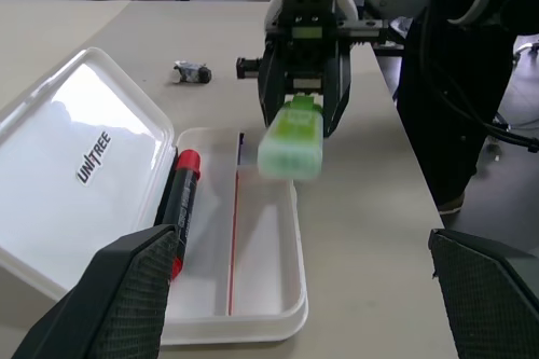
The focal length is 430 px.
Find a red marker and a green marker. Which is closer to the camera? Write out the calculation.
Red marker: at (181, 197), depth ≈ 26.2 cm
Green marker: at (289, 154), depth ≈ 21.1 cm
Compare the depths: 21.1 < 26.2
Answer: green marker
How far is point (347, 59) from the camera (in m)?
0.27
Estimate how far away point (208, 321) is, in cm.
19.3
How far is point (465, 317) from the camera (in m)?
0.09
